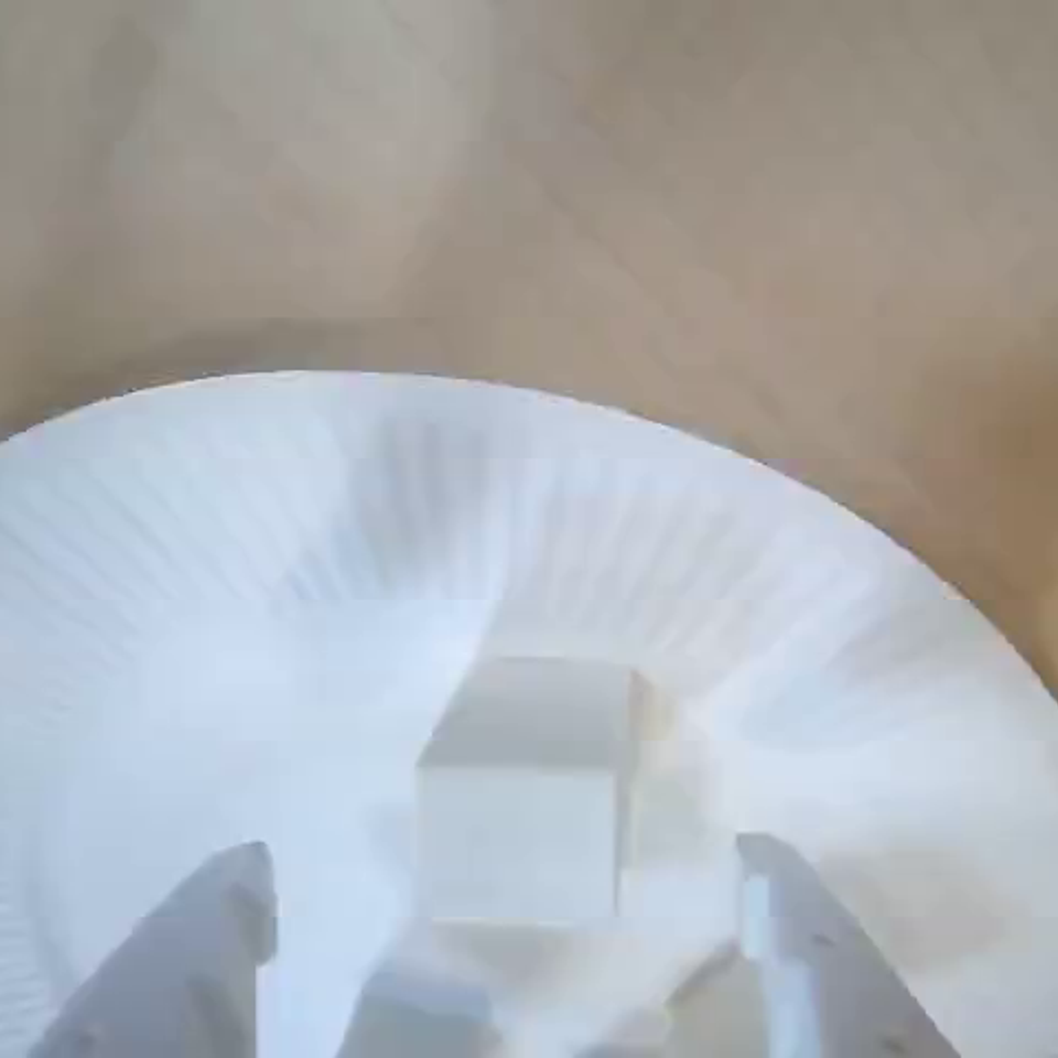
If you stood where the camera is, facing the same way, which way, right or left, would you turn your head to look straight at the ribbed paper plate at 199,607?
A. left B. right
A. left
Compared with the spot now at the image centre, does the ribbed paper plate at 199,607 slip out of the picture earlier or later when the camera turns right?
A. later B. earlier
B. earlier
